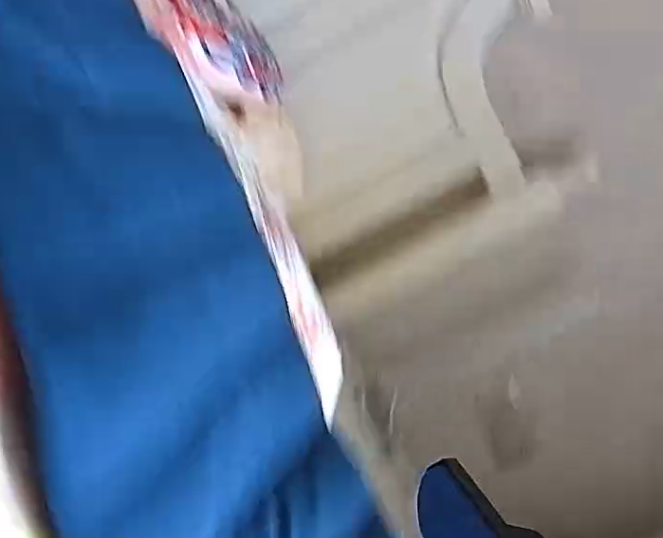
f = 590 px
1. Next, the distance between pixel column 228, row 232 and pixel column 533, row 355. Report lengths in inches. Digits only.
37.9
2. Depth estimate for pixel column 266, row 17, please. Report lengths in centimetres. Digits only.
97.5
